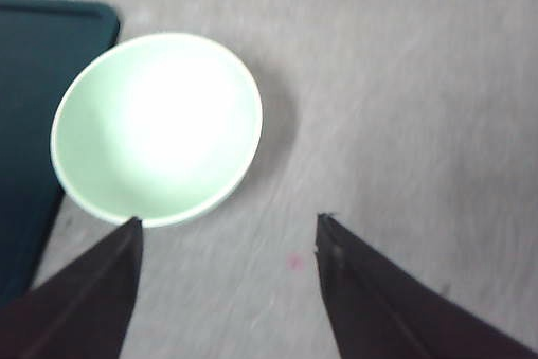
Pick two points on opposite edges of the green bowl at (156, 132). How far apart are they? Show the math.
True span ≈ 13.4 cm
Edge pixels: (52, 129), (261, 129)
Span in the image = 261 - 52 = 209 px
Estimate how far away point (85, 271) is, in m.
0.094
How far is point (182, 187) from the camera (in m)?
0.342
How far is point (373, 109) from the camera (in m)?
0.350
